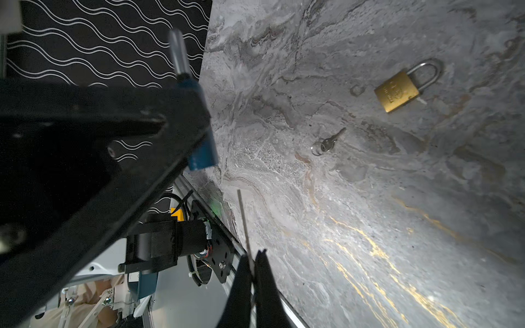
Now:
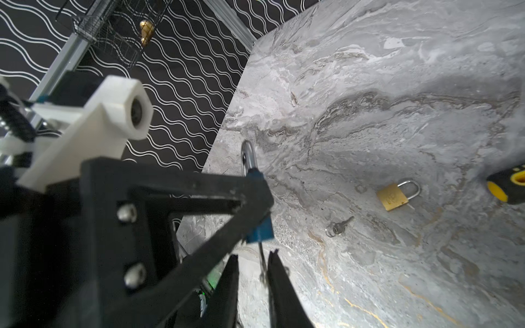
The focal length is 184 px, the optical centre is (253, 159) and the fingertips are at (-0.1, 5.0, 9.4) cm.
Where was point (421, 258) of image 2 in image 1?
[424, 166]
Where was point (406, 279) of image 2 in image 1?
[400, 192]
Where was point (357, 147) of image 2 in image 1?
[357, 31]
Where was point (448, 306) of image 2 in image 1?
[449, 218]
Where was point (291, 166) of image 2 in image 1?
[277, 80]
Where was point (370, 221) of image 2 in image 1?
[364, 130]
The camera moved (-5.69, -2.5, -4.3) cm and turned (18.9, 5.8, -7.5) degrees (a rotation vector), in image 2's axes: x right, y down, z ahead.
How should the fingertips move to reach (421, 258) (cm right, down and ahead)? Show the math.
Match in image 1: (424, 166)
Lens distortion: small
Corrected for the turn = (424, 166) rotated by (-18.9, -5.8, 7.5) degrees = (399, 248)
Parallax in x = 399 - 421 = -22 px
Pixels from centre = 399 - 253 = 146 px
Depth = (focal length * move right - pixels from centre * move ahead) / parallax = (184 * (-5.69) - 146 * (-4.3)) / (-22) = (-1046.96 - (-627.8)) / (-22) = -419.16 / (-22) = 19.1 cm
Right of the camera ≈ 17.6 cm
Down from the camera ≈ 9.6 cm
From the fingertips = (right, down, depth) - fingertips = (17.6, 9.6, 19.1) - (-0.1, 5.0, 9.4) = (17.7, 4.6, 9.7) cm
Between the fingers? no
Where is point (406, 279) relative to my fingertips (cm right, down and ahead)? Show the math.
Match in image 1: (400, 192)
Lens distortion: small
Corrected for the turn = (400, 192) rotated by (-18.9, -5.8, 7.5) degrees = (379, 276)
Parallax in x = 379 - 406 = -27 px
Pixels from centre = 379 - 253 = 126 px
Depth = (focal length * move right - pixels from centre * move ahead) / parallax = (184 * (-5.69) - 126 * (-4.3)) / (-27) = (-1046.96 - (-541.8)) / (-27) = -505.16 / (-27) = 18.7 cm
Right of the camera ≈ 15.6 cm
Down from the camera ≈ 11.4 cm
From the fingertips = (right, down, depth) - fingertips = (15.6, 11.4, 18.7) - (-0.1, 5.0, 9.4) = (15.7, 6.4, 9.3) cm
Between the fingers? no
